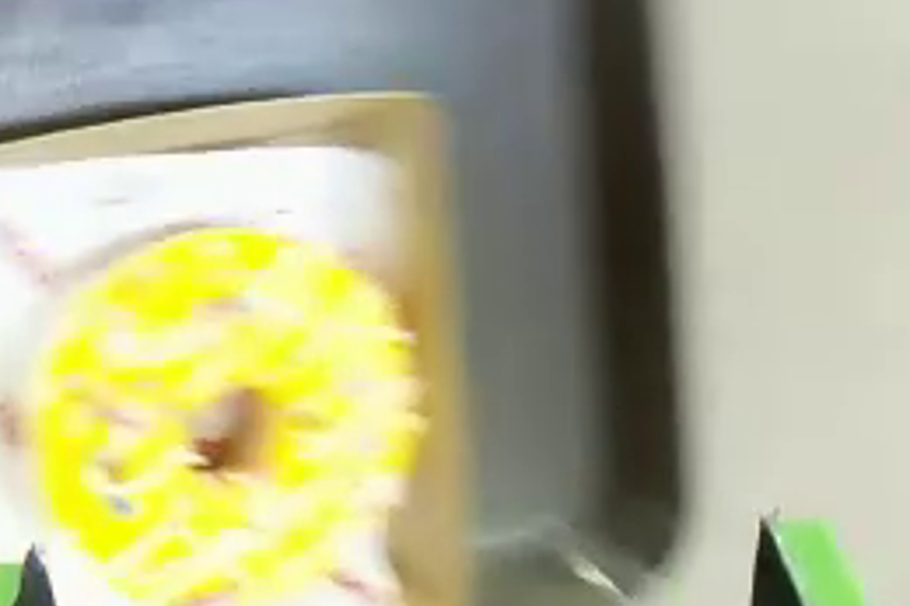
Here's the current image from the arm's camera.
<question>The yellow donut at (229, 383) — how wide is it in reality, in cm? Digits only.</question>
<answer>9.4</answer>
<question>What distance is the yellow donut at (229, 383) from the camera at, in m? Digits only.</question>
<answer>0.286</answer>
